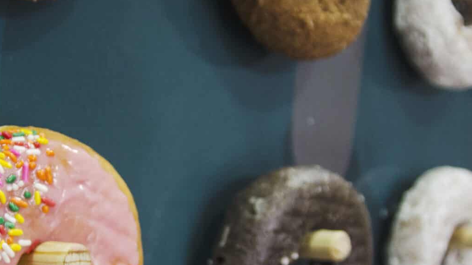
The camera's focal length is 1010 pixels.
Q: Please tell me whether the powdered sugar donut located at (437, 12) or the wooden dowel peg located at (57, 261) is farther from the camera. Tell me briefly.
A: The powdered sugar donut, by depth.
